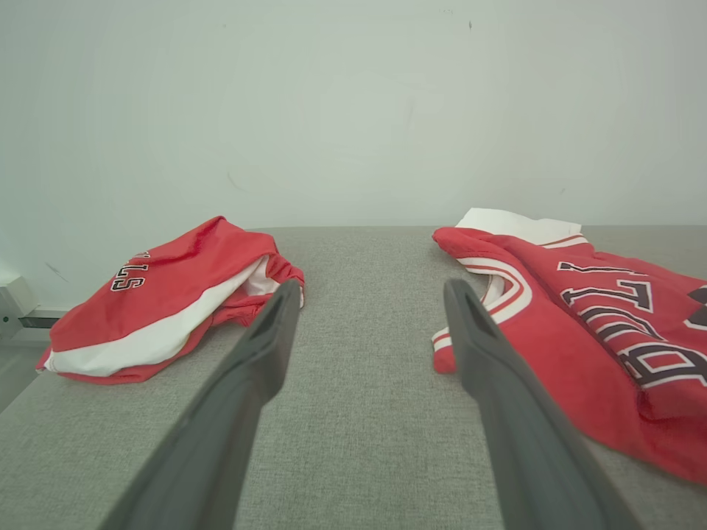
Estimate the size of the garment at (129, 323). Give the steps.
True size ≈ 20.5 cm
Edges: (45, 368), (275, 246)
Size in the image = √((275 − 45)² + (368 − 246)²) = 260 px
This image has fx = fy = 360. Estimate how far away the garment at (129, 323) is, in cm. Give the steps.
Depth = focal length × true size / size in the image = 360 × 20.5 / 260 = 28.4 cm
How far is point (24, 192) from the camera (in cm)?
68.6
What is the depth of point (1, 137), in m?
0.633
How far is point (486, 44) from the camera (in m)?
0.518
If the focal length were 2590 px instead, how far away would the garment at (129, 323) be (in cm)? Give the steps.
Depth = focal length × true size / size in the image = 2590 × 20.5 / 260 = 204.2 cm
